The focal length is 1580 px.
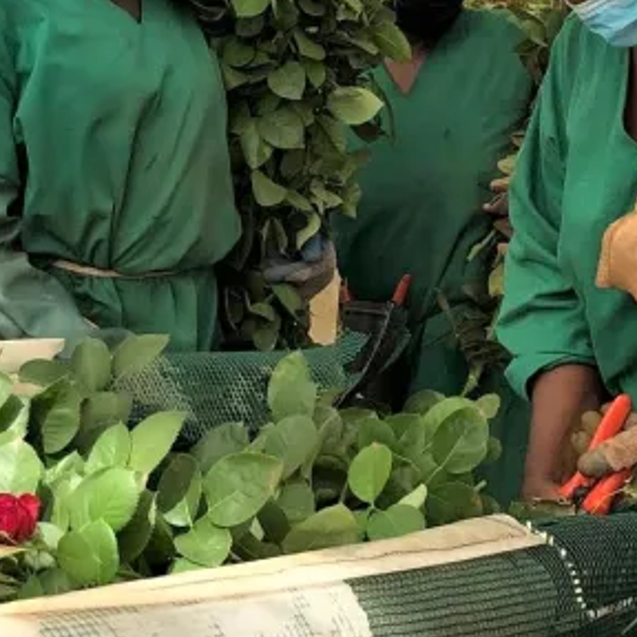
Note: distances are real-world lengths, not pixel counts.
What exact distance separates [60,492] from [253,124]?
4.45ft

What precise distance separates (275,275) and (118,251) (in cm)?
42

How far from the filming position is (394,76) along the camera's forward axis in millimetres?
3321

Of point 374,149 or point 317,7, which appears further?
point 374,149

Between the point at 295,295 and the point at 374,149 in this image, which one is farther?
the point at 374,149

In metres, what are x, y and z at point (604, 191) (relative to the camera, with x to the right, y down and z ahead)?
(0.35, -0.15, 1.94)

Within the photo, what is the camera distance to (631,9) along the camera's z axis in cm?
179

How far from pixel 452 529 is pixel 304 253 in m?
1.44

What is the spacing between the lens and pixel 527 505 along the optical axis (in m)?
1.71

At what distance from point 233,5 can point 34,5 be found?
36 centimetres

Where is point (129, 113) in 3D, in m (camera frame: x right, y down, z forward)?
(-0.28, -0.31, 2.35)

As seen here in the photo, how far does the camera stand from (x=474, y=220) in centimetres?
323

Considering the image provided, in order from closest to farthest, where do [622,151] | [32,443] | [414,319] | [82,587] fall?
[82,587] < [32,443] < [622,151] < [414,319]

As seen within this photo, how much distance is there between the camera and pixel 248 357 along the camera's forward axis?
1860 mm

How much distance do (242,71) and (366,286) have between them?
0.84 meters

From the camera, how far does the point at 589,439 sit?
6.39 ft

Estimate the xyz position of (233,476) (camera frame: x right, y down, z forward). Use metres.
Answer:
(-0.08, 0.14, 1.39)

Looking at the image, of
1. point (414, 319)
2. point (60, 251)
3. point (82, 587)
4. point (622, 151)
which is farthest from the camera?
point (414, 319)

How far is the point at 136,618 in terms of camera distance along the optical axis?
1144 mm

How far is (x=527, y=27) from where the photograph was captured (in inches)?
131

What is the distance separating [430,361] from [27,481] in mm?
1969

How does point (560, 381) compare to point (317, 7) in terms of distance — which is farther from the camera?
point (317, 7)

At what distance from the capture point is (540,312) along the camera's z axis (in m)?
2.08
